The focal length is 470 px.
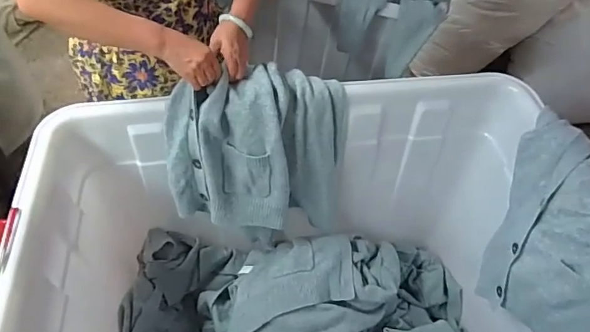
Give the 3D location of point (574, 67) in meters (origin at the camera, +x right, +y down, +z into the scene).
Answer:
(1.240, -0.438, 2.076)

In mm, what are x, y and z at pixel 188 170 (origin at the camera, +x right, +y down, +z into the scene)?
(-216, 8, 951)

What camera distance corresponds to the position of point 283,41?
4.496 feet

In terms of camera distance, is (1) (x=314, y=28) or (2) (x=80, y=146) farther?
(1) (x=314, y=28)

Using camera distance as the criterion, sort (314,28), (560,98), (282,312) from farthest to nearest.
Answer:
(560,98), (314,28), (282,312)

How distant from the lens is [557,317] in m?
0.82

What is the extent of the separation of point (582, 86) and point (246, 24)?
182.6cm

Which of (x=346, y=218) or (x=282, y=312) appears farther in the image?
(x=346, y=218)

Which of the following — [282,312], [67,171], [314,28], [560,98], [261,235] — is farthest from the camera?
[560,98]

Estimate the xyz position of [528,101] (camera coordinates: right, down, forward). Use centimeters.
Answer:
(46.1, -12.7, 92.3)

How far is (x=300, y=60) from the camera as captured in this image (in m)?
1.41

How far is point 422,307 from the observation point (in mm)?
1223

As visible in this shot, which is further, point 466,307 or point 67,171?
point 466,307

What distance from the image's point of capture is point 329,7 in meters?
1.25

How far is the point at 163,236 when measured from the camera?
3.744ft

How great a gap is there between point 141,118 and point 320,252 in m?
0.52

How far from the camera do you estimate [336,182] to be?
111.3 cm

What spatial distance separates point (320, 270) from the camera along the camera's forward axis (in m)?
1.09

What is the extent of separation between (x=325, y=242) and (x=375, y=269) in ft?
0.46

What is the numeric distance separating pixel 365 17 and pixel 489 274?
2.218 feet

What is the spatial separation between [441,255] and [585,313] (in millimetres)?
540

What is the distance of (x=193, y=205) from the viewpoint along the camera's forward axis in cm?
104.0

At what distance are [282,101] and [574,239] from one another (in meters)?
0.56
